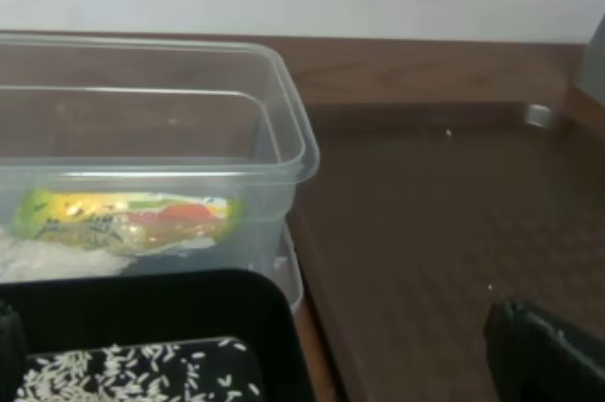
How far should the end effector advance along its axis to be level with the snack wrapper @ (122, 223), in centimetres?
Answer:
Around 18.2 centimetres forward.
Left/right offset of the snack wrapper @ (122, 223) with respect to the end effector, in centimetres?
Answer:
Roughly 7.2 centimetres to the left.
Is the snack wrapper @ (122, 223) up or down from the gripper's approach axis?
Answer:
Shift down.
